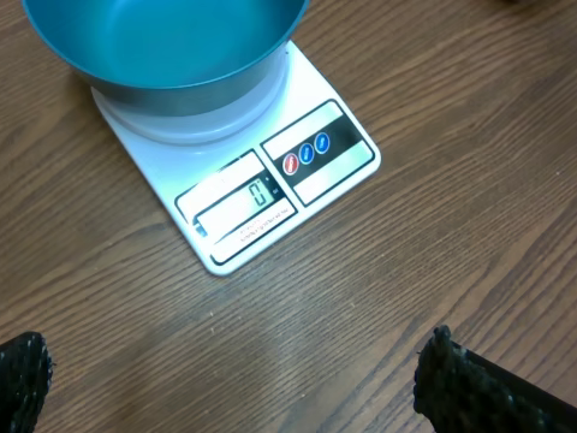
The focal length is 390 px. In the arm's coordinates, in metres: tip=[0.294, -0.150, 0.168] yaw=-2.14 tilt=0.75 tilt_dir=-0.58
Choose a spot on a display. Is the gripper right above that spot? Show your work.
Display: pixel (251, 199)
Where the gripper would land: (234, 344)
Offset right in the picture: about 0.010 m
Offset up in the picture: about 0.096 m
Picture right, in the arm's axes = (cos(yaw), sin(yaw)) = (cos(-2.14), sin(-2.14)) = (-0.539, -0.842)
Picture up, in the arm's axes = (-sin(yaw), cos(yaw)) = (0.842, -0.539)
Move = offset right * picture right + offset up * picture up = 0.010 * (-0.539, -0.842) + 0.096 * (0.842, -0.539) = (0.075, -0.060) m
Target = tip + move = (0.294, -0.150) + (0.075, -0.060) = (0.369, -0.210) m
Length of the move = sqrt(0.075^2 + (-0.060)^2) = 0.096 m
Lined up (within 0.02 m)? 0.096 >= 0.02, so no
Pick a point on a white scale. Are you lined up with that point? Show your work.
White scale: pixel (248, 164)
Where the gripper would land: (234, 344)
Offset right in the picture: about 0.008 m
Offset up in the picture: about 0.120 m
Picture right, in the arm's axes = (cos(yaw), sin(yaw)) = (cos(-2.14), sin(-2.14)) = (-0.539, -0.842)
Picture up, in the arm's axes = (-sin(yaw), cos(yaw)) = (0.842, -0.539)
Move = offset right * picture right + offset up * picture up = 0.008 * (-0.539, -0.842) + 0.120 * (0.842, -0.539) = (0.097, -0.071) m
Target = tip + move = (0.294, -0.150) + (0.097, -0.071) = (0.391, -0.221) m
Length of the move = sqrt(0.097^2 + (-0.071)^2) = 0.120 m
Lined up (within 0.02 m)? 0.120 >= 0.02, so no
